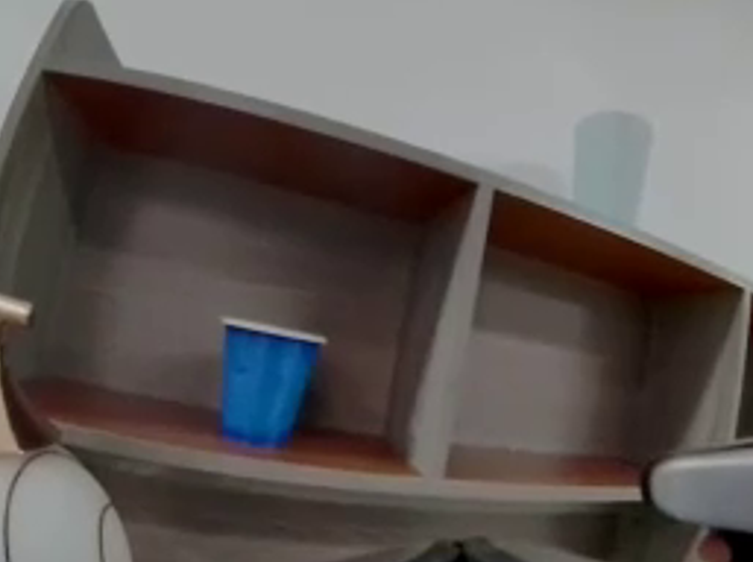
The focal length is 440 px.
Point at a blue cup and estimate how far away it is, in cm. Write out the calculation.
Position in the image: (271, 379)
Opposite edges: (222, 379), (308, 394)
Span in pixels = sqrt((308 - 222)^2 + (394 - 379)^2) = 87 px
Actual span: about 5.7 cm
Depth = focal length * actual span / span in pixels = 440 * 5.7 / 87 = 28.8 cm
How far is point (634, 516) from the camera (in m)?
0.471
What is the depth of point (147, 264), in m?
0.330
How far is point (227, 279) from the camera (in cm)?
35.4
